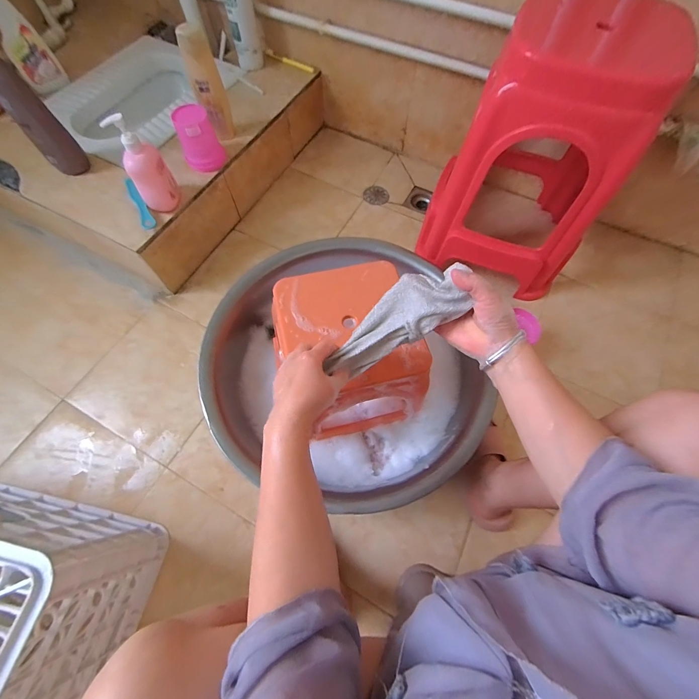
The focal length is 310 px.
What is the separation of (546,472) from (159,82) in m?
1.558

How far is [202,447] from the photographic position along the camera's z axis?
2.188 ft

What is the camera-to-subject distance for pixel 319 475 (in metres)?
0.559

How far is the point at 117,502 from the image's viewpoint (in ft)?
2.039

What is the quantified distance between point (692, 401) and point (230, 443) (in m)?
0.585

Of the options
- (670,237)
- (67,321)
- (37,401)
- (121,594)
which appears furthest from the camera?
(670,237)

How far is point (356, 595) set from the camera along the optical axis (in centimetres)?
56.8

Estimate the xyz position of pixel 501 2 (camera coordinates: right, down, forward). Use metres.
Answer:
(0.334, -0.762, 0.684)

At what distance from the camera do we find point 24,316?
0.784m

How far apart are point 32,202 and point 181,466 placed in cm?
72.1

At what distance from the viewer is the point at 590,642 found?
7.34 inches

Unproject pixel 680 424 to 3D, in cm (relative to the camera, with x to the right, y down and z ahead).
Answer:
(31.4, 7.1, 29.5)

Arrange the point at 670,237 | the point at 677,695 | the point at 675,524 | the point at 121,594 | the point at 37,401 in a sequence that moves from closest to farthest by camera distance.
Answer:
1. the point at 677,695
2. the point at 675,524
3. the point at 121,594
4. the point at 37,401
5. the point at 670,237

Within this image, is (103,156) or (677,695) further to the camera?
(103,156)

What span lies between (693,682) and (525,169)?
111.5 centimetres

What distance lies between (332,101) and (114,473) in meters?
1.232

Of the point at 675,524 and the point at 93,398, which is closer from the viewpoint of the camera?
the point at 675,524

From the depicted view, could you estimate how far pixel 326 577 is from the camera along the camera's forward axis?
26.5cm

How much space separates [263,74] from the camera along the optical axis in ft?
3.155

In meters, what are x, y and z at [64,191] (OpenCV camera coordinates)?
(-0.654, -0.361, 0.713)

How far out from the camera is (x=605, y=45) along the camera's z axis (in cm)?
58.9

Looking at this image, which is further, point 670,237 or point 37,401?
point 670,237

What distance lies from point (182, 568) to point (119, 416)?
345 mm
